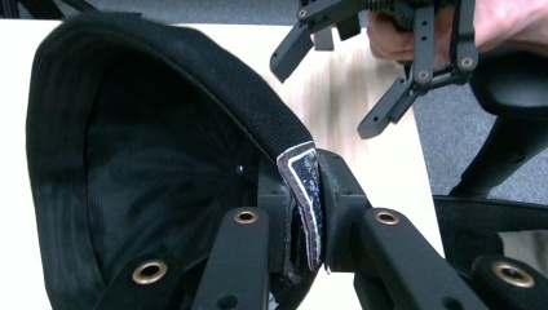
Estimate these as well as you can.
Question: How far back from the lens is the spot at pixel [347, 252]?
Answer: 8.2 cm

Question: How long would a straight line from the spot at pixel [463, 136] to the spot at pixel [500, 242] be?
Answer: 82.5 cm

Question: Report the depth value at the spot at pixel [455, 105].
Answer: 115.2 cm

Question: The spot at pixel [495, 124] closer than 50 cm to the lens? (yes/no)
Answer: yes

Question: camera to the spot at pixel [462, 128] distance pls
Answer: 109.7 cm

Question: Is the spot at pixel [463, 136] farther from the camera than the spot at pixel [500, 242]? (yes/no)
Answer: yes

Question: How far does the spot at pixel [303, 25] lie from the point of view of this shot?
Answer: 20.6 cm

